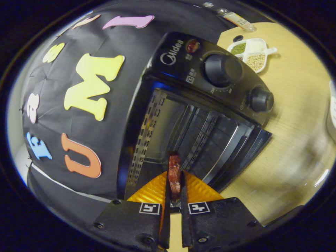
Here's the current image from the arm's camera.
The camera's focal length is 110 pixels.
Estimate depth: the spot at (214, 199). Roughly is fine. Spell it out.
Sixty-eight millimetres.
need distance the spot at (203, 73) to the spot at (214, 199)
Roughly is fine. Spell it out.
One hundred twenty-four millimetres.
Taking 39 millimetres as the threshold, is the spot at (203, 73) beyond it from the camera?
Yes.
